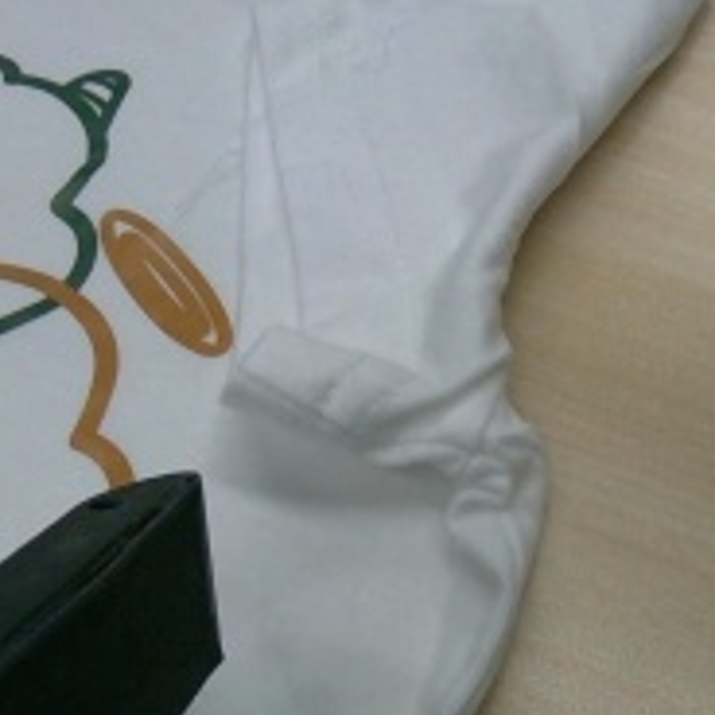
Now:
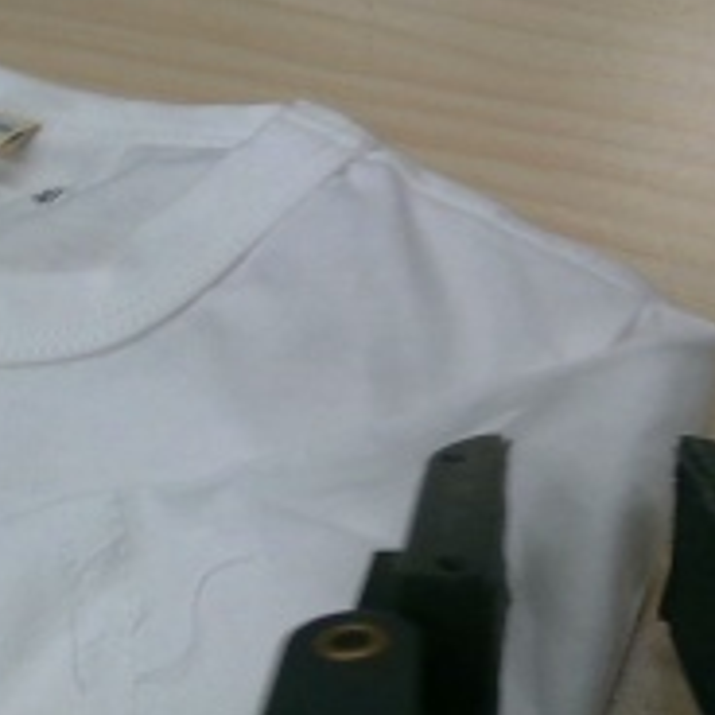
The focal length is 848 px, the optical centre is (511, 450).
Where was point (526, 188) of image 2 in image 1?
out of view
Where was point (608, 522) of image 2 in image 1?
[644, 24]
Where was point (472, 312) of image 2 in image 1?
out of view
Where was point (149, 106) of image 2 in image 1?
out of view
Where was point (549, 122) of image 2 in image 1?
out of view
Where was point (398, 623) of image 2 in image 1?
on the gripper
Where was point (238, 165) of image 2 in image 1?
out of view
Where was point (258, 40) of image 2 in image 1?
out of view
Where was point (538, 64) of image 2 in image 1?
out of view
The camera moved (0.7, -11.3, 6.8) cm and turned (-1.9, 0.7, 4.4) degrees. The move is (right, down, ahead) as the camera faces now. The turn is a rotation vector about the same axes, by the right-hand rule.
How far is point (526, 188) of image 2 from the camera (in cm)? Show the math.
In image 1: out of view, so can't triangulate
Estimated depth ≈ 16.7 cm
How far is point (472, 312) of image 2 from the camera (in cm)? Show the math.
In image 1: out of view, so can't triangulate
Estimated depth ≈ 13.0 cm
